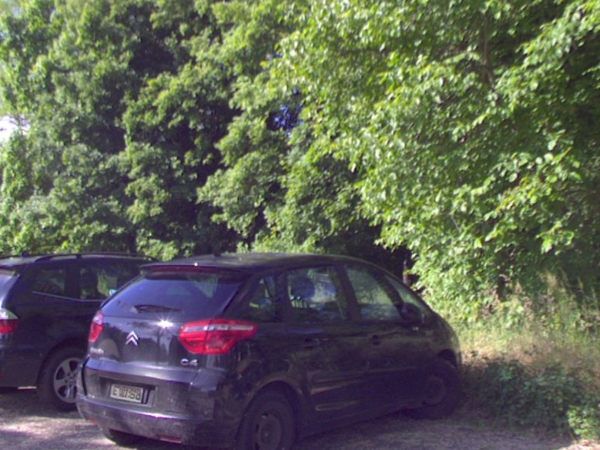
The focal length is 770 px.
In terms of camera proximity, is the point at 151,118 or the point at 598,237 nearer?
the point at 598,237

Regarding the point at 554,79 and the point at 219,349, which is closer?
the point at 219,349

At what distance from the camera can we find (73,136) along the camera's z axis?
28015 millimetres

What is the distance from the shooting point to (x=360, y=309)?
673cm

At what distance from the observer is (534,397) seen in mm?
7547

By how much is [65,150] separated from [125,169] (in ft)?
10.8

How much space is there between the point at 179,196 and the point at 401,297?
1946 cm

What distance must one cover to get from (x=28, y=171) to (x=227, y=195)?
461 inches

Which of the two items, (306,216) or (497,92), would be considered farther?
(306,216)

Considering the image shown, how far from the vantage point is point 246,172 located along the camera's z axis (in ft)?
72.1

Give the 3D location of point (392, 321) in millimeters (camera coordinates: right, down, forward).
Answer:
(827, 865, 7137)

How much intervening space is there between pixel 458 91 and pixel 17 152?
73.8ft

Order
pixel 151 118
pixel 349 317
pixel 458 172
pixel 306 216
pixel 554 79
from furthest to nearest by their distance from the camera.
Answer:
pixel 151 118 > pixel 306 216 > pixel 458 172 > pixel 554 79 > pixel 349 317

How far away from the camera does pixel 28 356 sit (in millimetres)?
7572

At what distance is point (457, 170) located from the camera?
12355 mm

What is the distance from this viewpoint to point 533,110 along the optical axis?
1236 centimetres

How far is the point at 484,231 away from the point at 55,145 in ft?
64.0

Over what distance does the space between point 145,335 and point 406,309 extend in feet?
8.96

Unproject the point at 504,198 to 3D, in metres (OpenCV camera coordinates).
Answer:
(3.05, -0.38, 12.11)

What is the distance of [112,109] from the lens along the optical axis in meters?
29.3

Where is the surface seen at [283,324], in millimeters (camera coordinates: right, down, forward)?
(-131, 729, 5810)

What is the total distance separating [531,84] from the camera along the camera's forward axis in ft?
37.4

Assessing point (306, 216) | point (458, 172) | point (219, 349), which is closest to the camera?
point (219, 349)
